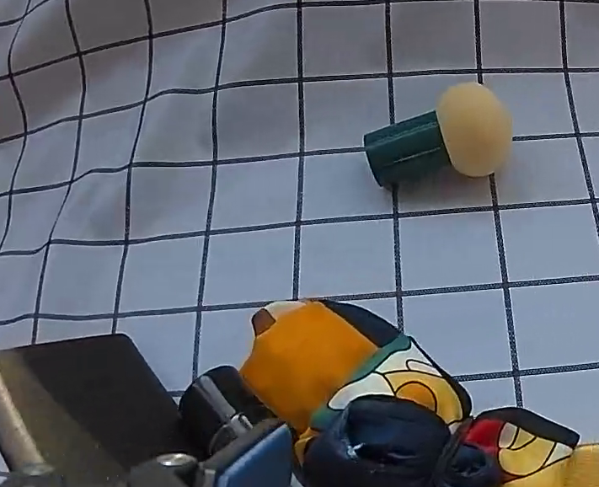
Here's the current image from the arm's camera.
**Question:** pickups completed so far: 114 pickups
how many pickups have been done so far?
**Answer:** 114 pickups

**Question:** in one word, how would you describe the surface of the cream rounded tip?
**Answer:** smooth

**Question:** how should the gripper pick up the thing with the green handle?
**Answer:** grip it gently by the handle

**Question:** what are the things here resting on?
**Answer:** they're on a white cloth with dark grid lines.

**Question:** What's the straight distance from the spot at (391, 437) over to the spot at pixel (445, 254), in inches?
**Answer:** 3.6 inches

